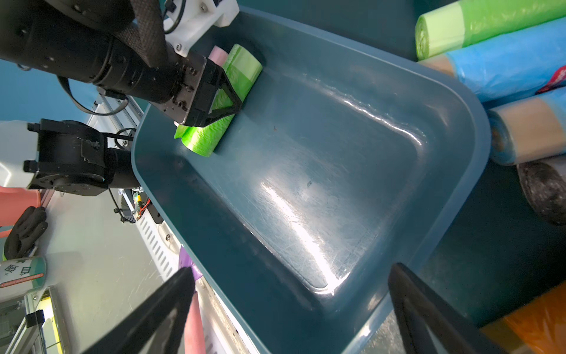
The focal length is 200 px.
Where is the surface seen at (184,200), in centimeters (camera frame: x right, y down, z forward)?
(-13.6, 4.1, 27.7)

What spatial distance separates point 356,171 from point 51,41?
0.865 ft

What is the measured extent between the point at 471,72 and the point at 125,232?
54.7 cm

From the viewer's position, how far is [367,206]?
213 millimetres

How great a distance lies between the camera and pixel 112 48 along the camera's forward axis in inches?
5.95

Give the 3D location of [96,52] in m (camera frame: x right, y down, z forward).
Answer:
(-0.137, -0.080, 0.145)

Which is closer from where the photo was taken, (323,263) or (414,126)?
(414,126)

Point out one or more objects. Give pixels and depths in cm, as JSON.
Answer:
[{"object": "pink roll", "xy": [217, 53], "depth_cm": 28.7}, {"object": "green roll", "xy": [202, 137], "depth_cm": 26.7}, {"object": "box", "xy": [478, 128], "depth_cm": 12.8}]

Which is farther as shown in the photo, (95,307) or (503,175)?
(95,307)

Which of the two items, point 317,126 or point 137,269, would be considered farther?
point 137,269

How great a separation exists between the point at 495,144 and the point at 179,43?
28.2 cm

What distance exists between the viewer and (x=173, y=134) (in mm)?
324

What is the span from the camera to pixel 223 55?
0.283m

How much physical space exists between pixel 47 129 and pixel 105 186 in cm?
9.3

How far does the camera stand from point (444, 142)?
172mm

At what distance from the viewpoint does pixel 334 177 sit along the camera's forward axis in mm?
232

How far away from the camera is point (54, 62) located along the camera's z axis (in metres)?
0.135

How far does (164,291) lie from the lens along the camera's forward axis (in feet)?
0.249
